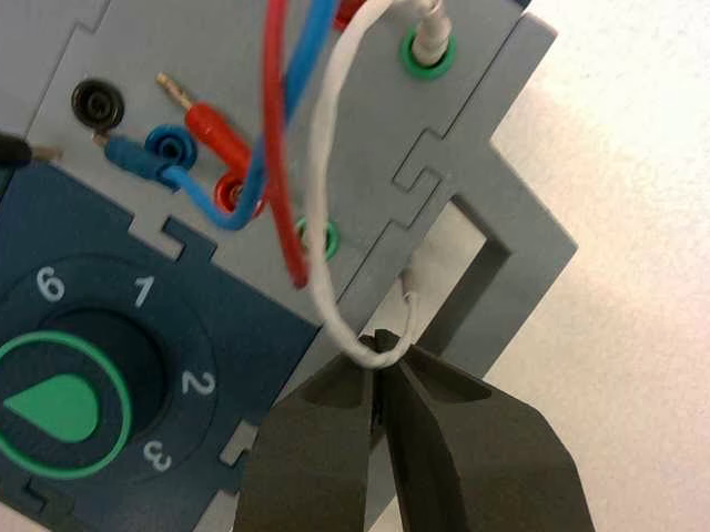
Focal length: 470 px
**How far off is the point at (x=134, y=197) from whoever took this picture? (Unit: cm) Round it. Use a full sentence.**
The camera's distance to the point at (x=134, y=197) comes out to 12 centimeters.

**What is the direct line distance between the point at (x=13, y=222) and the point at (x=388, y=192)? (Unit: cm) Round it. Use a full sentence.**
The direct distance between the point at (x=13, y=222) and the point at (x=388, y=192) works out to 10 centimeters.

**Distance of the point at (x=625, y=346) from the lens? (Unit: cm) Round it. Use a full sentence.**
Along the camera's viewing axis, the point at (x=625, y=346) is 22 centimeters out.

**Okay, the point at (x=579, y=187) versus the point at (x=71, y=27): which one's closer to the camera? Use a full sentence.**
Of the point at (x=71, y=27) and the point at (x=579, y=187), the one nearer the lens is the point at (x=71, y=27).

